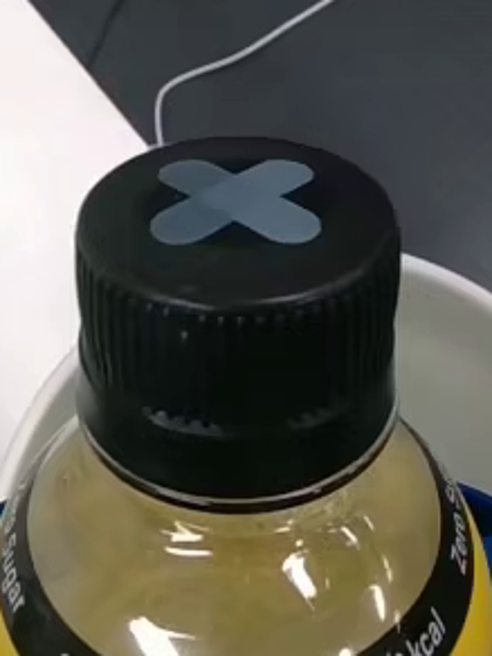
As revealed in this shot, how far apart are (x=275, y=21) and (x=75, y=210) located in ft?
3.28

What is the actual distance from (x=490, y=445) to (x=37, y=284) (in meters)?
0.33

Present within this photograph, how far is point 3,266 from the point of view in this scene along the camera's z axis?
0.58m

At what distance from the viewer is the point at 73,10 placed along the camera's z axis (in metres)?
1.52

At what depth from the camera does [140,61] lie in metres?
1.47

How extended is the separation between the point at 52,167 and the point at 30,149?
2.3cm

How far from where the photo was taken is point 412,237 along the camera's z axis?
1321mm

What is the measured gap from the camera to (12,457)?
0.30m

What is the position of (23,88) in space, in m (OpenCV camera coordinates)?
(-0.158, -0.170, 0.613)

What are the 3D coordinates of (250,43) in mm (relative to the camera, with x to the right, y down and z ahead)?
(7, -481, 1455)

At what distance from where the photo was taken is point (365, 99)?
1.40 metres

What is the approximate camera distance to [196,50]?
1467mm

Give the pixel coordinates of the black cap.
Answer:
[241, 284]

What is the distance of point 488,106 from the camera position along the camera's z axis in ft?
4.47
